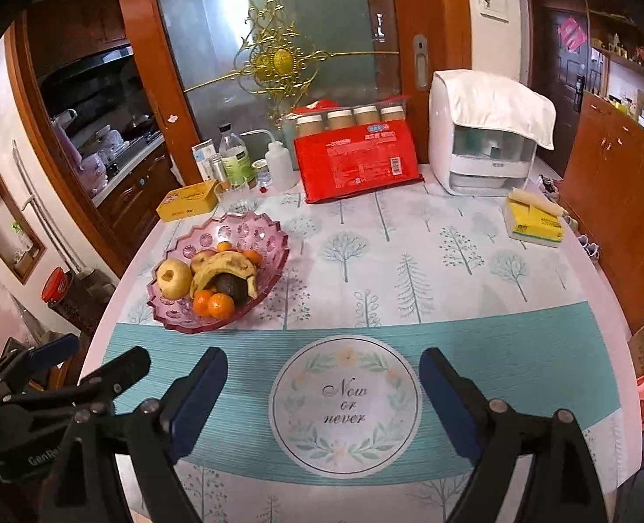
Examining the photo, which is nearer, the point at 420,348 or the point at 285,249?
the point at 420,348

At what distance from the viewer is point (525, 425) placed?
0.06m

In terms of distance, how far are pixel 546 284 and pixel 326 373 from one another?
1.431ft

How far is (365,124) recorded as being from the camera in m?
0.54

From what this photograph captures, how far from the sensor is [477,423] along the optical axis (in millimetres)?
64

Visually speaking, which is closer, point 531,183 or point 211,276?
point 211,276

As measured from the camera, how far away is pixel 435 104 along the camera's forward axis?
493 millimetres

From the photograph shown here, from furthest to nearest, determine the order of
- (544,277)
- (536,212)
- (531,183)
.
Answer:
(531,183) → (536,212) → (544,277)

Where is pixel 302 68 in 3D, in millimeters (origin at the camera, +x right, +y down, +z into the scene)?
(-50, -501, 561)

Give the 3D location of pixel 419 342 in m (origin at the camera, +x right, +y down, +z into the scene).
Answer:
(0.141, 0.116, 0.357)

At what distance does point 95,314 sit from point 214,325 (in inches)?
54.83

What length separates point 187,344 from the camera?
40.6 cm

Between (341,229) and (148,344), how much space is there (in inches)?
17.65

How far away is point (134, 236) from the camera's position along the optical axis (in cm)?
132.6

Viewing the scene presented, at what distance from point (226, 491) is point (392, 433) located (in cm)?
23.5

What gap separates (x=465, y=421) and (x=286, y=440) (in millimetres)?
295

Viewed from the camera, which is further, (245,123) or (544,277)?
(245,123)

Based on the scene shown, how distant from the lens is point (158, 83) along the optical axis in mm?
545

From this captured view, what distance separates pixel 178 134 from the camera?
0.68m

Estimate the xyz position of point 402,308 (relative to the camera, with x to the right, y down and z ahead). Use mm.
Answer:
(126, 73, 400)

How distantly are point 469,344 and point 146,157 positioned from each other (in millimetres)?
1934

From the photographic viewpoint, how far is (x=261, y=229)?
1.651 ft

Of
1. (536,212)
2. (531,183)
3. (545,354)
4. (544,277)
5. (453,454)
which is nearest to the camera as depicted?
(453,454)
